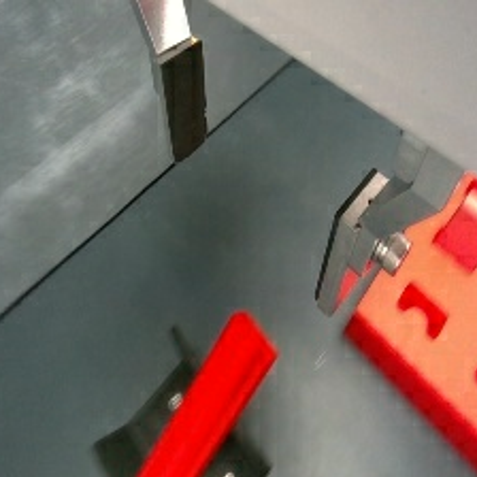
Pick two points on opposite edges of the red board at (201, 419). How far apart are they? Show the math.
Physical size ~ 4.4 cm
Edges: (180, 406), (227, 435)
Size in the image = sqrt((227 - 180)**2 + (435 - 406)**2) = 55 px
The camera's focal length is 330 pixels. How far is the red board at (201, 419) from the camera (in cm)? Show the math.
Depth = focal length * physical size / size in the image = 330 * 4.4 / 55 = 26.4 cm
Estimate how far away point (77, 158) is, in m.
0.390
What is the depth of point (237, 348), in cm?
26.1
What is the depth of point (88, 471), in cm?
32.0
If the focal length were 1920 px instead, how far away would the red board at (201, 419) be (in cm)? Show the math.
Depth = focal length * physical size / size in the image = 1920 * 4.4 / 55 = 153.6 cm
